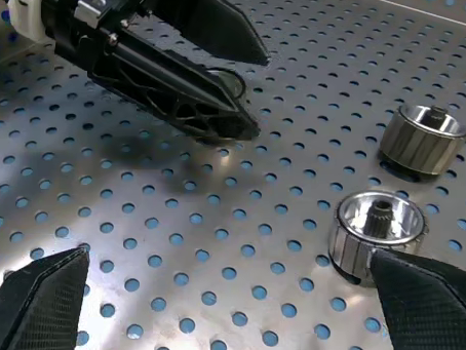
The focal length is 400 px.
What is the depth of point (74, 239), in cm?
19.1
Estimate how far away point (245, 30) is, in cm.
21.5
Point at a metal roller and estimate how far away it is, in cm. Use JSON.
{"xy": [424, 137], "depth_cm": 19.7}
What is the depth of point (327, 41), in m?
0.288
